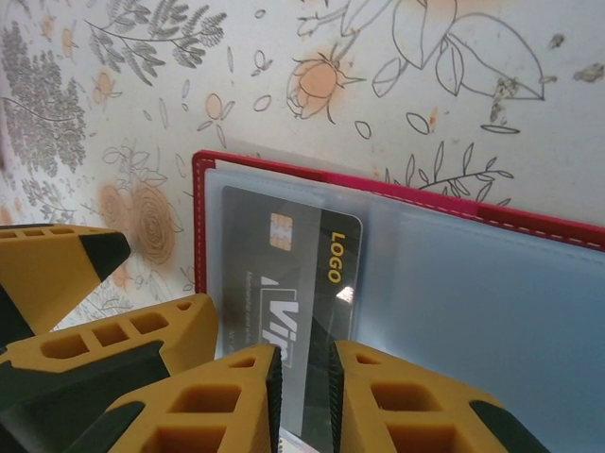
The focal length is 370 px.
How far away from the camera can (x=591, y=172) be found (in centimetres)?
7.3

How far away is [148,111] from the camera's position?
0.556 feet

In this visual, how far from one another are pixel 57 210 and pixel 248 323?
211 mm

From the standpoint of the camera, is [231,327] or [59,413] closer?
[59,413]

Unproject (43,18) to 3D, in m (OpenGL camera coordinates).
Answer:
(-0.158, 0.126, -0.223)

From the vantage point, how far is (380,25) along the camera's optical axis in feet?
0.310

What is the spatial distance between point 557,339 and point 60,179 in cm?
28.9

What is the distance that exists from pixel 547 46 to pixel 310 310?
0.299 feet

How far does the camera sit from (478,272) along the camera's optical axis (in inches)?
3.55

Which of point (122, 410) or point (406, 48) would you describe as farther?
point (406, 48)

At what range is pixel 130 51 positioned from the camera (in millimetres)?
170

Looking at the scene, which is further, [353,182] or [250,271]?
[250,271]

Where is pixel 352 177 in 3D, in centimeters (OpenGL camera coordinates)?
(1.4, 1.4, -10.7)

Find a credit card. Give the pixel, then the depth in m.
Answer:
(248, 247), 0.133 m

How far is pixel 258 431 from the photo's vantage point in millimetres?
59

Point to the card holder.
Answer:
[444, 196]

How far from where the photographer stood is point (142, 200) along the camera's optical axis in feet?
0.617

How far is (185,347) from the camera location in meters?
0.113

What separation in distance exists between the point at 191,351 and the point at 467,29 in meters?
0.116
